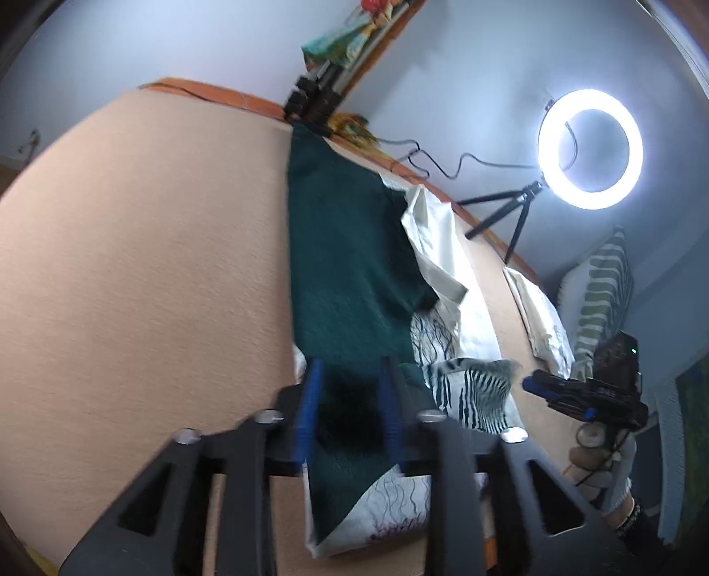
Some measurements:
**Question:** Please compute the straight-line distance between the beige blanket at x=146, y=275 and the tripod at x=527, y=194. [inches] Number only.
**Answer:** 21.8

**Question:** Please compute the straight-line distance between point x=505, y=326 and point x=466, y=467. [inches] Number only.
**Answer:** 13.5

**Question:** Please compute the straight-line distance between point x=177, y=190 and point x=267, y=160. [inches] Number only.
**Answer:** 4.2

**Question:** Please compute the straight-line distance between point x=552, y=363 and point x=252, y=216. [inches] Number only.
**Answer:** 19.4

